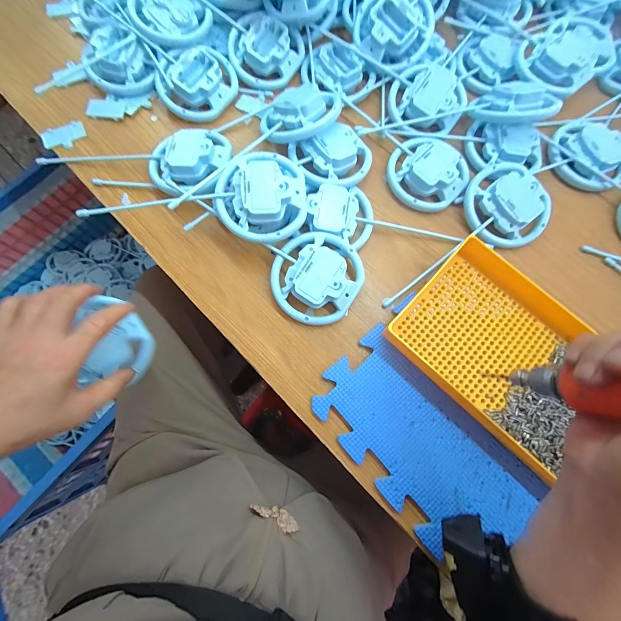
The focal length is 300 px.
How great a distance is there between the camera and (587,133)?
0.39 metres

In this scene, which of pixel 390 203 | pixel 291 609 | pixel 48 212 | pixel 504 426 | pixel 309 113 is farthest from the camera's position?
pixel 48 212

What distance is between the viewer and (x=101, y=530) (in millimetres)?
301

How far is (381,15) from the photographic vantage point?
0.40m

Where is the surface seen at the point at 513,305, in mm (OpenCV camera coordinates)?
(232, -5, 338)

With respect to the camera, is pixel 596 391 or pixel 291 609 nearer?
pixel 596 391

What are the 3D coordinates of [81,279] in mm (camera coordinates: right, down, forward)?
(-659, -88, 853)

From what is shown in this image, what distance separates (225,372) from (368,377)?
78.5 centimetres

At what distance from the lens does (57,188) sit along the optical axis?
833 millimetres

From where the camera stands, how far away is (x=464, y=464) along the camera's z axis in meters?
0.30

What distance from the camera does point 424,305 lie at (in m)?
0.33

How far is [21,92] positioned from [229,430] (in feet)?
1.84

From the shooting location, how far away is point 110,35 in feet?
1.31

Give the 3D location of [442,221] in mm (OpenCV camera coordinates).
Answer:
(171, -115, 384)

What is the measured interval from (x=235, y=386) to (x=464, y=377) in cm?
85.2

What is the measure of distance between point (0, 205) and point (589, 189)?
122.5cm

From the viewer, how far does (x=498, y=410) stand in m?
0.31

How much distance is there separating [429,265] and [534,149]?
22.1 centimetres

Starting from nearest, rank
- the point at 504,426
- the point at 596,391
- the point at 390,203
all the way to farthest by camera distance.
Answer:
the point at 596,391 → the point at 504,426 → the point at 390,203

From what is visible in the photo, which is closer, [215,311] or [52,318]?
[52,318]

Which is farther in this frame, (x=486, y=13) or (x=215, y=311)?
(x=486, y=13)

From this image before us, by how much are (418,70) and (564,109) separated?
277 mm

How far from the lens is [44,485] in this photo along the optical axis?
0.59m
